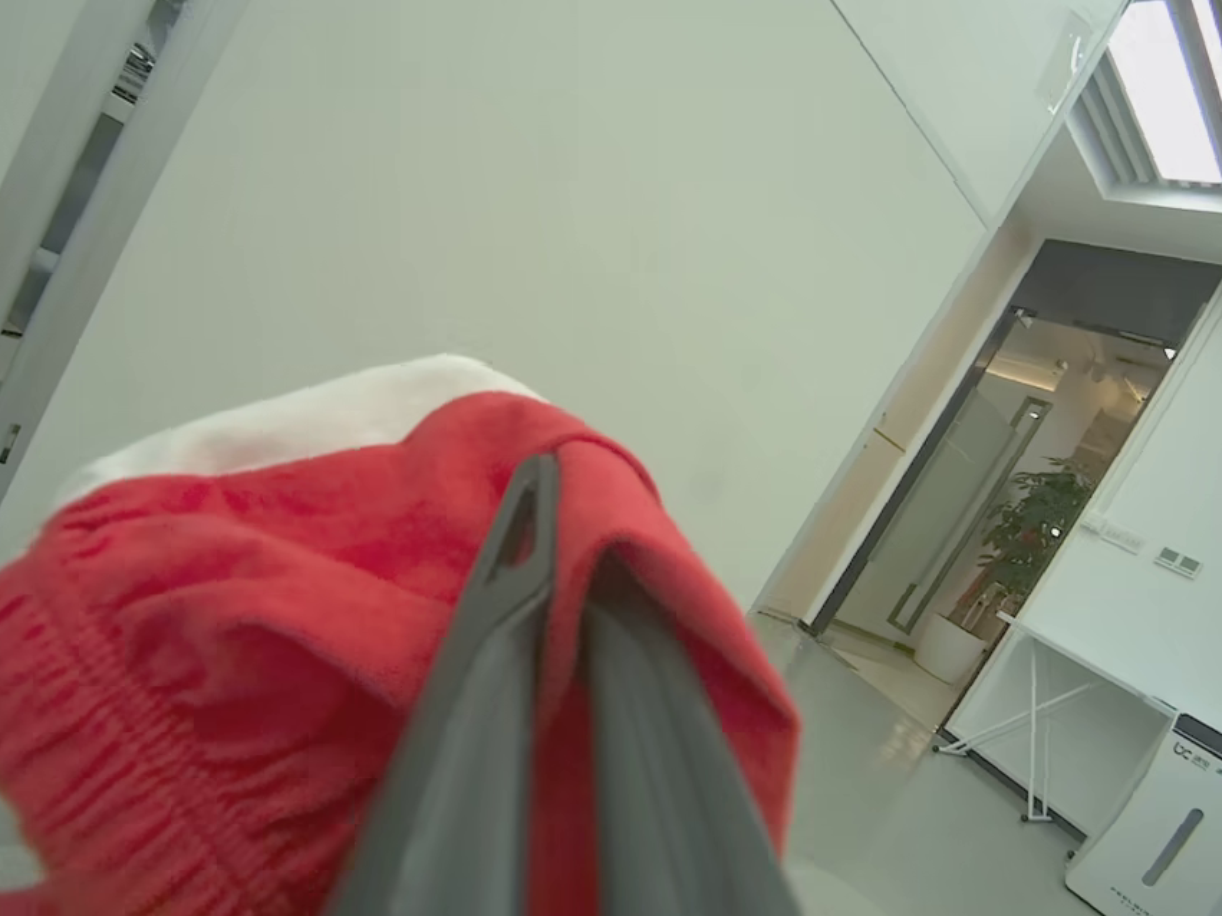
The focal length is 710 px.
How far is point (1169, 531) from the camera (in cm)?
261.7
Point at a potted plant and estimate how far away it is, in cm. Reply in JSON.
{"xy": [1033, 520], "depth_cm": 387.1}
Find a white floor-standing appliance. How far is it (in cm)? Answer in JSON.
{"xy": [1153, 869], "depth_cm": 198.8}
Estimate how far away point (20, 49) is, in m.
0.449
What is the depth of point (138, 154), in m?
0.499
